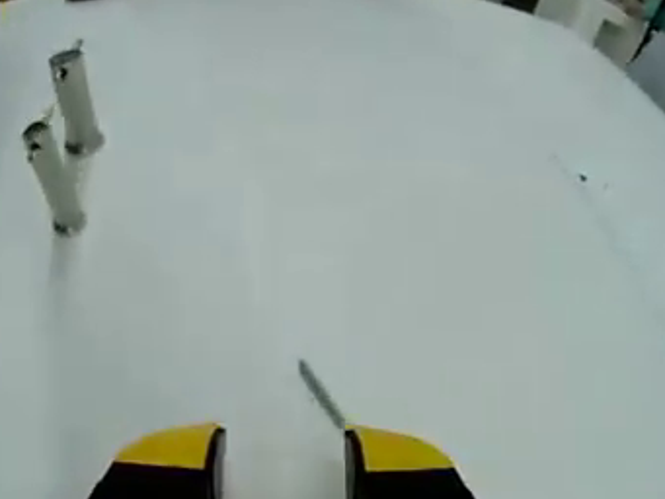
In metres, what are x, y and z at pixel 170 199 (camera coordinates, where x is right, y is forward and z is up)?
(-0.085, 0.206, 0.027)

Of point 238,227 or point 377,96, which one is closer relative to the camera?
point 238,227

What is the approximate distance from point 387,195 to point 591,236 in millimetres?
174

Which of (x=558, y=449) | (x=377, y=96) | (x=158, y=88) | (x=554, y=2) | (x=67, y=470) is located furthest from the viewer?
(x=554, y=2)

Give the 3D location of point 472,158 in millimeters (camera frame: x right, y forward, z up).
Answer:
(107, 292, 67)

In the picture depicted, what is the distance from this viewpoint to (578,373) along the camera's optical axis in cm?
19.7

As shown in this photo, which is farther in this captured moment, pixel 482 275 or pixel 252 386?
pixel 482 275

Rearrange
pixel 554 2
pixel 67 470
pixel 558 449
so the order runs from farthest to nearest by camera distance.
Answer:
pixel 554 2
pixel 558 449
pixel 67 470

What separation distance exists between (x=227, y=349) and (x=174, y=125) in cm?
15.7

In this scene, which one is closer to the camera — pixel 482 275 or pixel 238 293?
pixel 238 293

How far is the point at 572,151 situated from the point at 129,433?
42.1cm

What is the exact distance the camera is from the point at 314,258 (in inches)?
8.03

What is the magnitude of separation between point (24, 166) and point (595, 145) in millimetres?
523

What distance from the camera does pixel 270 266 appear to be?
195 millimetres

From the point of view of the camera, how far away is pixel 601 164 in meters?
0.358

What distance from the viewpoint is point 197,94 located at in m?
0.270

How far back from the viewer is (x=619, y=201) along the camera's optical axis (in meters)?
0.322

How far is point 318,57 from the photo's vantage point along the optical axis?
0.340m

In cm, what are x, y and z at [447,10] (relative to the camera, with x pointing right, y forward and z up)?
(18.9, 54.3, 36.2)

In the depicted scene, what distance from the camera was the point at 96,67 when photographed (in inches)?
10.81

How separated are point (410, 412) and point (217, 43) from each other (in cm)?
32.7

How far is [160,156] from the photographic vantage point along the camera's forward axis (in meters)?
0.224

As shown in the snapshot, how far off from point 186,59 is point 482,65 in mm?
326
